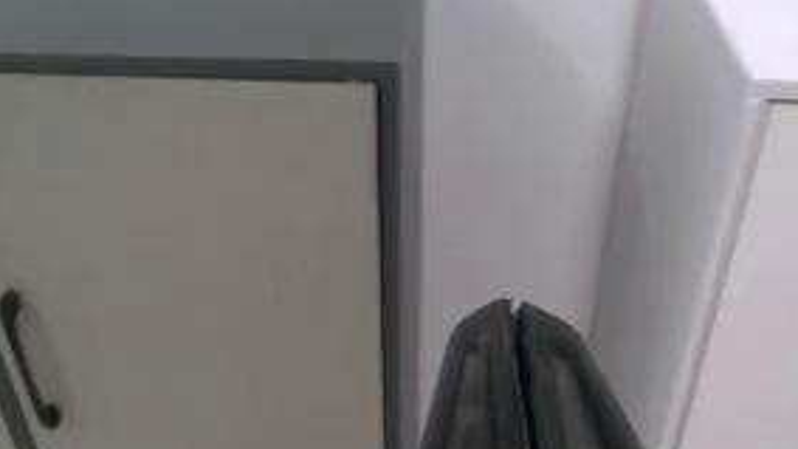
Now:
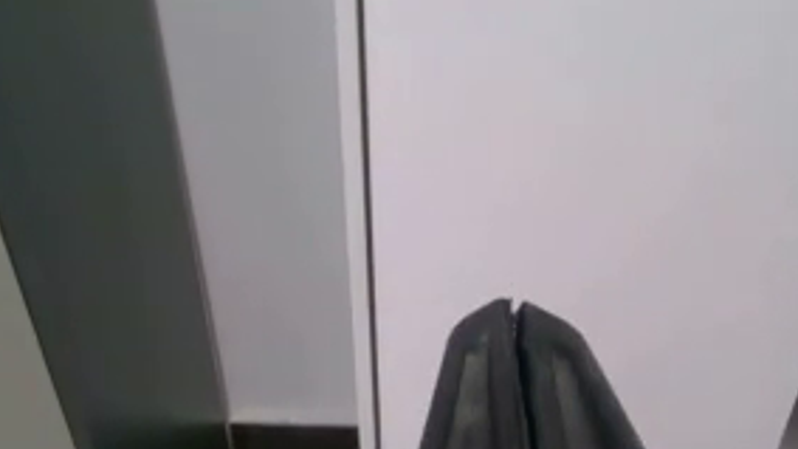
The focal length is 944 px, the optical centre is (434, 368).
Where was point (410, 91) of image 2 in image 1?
[737, 406]
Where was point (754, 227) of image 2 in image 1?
out of view
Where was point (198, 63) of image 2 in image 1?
[457, 273]
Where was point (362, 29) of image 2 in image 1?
[713, 370]
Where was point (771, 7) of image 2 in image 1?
out of view
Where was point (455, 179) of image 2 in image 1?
out of view
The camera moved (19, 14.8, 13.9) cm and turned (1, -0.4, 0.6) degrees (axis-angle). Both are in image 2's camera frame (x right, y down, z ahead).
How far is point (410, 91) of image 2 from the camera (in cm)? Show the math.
Same point in image 1: (737, 406)
Lens distortion: small
With the camera's turn undone = (737, 406) rotated by (-1, 0.4, -0.6) degrees = (745, 419)
Parallax in x = 745 − 410 = 335 px
Pixels from centre = 745 − 434 = 311 px
Depth = (focal length × move right − pixels from centre × move ahead) / parallax = (944 × 19 − 311 × 13.9) / 335 = (17936 − 4322.9) / 335 = 13613.1 / 335 = 40.6 cm
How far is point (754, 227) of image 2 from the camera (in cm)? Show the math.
Same point in image 1: out of view, so can't triangulate
Depth ≈ 44.1 cm
